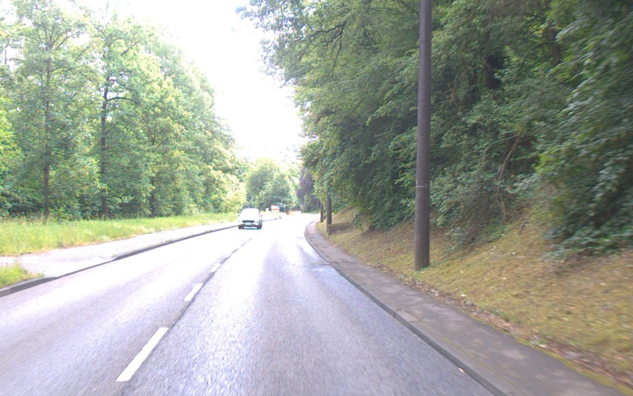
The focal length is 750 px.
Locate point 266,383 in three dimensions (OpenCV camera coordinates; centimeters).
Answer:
(-44, 157, 662)

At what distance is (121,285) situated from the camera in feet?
50.0

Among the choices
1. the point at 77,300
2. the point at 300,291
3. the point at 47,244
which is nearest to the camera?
the point at 77,300

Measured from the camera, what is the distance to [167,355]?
7948 mm

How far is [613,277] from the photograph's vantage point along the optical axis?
9846mm

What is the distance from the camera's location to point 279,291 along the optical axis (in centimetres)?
1458

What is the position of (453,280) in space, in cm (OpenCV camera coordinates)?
(252, 144, 1399)

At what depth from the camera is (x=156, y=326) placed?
9936mm

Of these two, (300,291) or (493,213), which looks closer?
(300,291)

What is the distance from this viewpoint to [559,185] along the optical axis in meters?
13.5

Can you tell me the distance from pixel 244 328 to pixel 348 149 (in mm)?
19208

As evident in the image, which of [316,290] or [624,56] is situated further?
[316,290]

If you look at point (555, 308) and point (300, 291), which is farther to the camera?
point (300, 291)

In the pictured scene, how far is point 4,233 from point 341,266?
14.2 metres

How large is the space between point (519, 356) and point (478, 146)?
36.9ft

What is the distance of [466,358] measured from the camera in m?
7.69

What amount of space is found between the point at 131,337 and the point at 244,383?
273 cm

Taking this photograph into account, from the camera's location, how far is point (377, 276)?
55.6 feet

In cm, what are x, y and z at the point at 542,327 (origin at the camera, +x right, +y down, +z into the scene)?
(266, 146, 898)

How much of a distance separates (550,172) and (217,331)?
5845mm

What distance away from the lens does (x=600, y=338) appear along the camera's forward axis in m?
7.78

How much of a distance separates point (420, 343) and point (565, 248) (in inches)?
142

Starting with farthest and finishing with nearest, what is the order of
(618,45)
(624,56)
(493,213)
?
(493,213) > (618,45) > (624,56)
